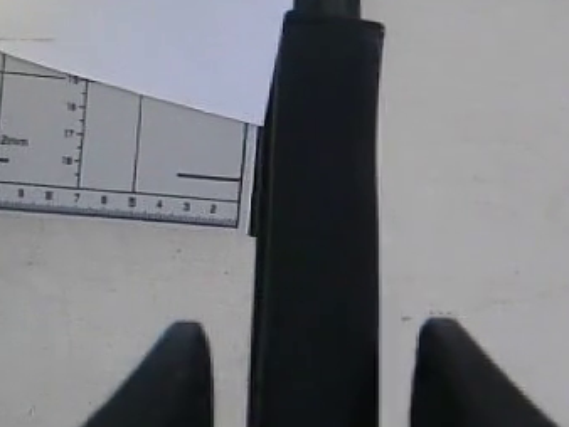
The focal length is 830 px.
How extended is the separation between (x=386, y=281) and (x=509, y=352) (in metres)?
0.062

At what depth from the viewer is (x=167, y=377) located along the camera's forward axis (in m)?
0.099

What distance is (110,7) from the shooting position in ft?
1.001

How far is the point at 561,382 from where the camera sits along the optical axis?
36.4 cm

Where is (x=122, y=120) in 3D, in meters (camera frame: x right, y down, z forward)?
(-0.060, -0.035, 0.310)

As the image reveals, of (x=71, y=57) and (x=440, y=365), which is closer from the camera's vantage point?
(x=440, y=365)

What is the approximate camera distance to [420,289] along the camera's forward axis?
14.14 inches

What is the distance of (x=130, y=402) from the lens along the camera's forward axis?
0.094m

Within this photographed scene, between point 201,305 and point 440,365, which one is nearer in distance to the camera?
point 440,365

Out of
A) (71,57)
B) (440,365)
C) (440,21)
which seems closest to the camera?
(440,365)

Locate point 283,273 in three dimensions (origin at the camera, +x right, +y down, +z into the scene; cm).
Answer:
(0.0, 0.8, 11.1)

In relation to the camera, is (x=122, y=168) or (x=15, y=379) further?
(x=15, y=379)

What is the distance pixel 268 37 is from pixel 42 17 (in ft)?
0.271

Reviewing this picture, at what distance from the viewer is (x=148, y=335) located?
0.358 m

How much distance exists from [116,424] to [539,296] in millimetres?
300

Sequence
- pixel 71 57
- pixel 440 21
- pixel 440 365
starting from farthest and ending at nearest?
pixel 440 21 → pixel 71 57 → pixel 440 365

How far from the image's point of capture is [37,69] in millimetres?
307

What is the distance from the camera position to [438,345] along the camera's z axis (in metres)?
0.108

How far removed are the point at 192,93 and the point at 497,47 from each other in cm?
13.5

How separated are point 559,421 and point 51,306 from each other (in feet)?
0.733

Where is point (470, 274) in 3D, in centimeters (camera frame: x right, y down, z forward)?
(8.1, 2.7, 35.9)

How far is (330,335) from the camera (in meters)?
0.109

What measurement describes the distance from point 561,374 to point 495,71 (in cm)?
13.5
